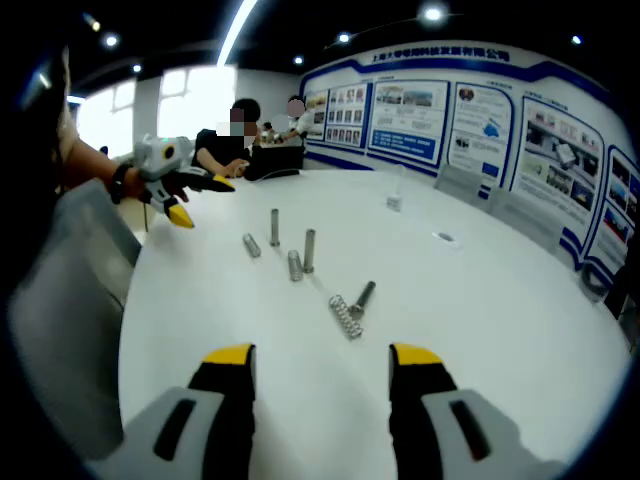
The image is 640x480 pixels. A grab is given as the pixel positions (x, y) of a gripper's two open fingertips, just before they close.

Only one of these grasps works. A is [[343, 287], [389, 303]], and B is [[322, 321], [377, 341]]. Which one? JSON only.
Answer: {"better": "A", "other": "slips"}

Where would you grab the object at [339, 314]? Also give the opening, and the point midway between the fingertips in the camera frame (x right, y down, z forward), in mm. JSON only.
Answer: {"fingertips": [[327, 295], [370, 319]], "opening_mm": 55, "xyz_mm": [26, 65, 220]}

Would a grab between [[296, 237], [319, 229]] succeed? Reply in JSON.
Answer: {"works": false, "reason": "misses"}

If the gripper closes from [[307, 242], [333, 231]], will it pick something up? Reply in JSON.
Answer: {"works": false, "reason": "misses"}

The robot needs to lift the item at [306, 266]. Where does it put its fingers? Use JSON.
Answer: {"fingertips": [[291, 248], [327, 259]]}

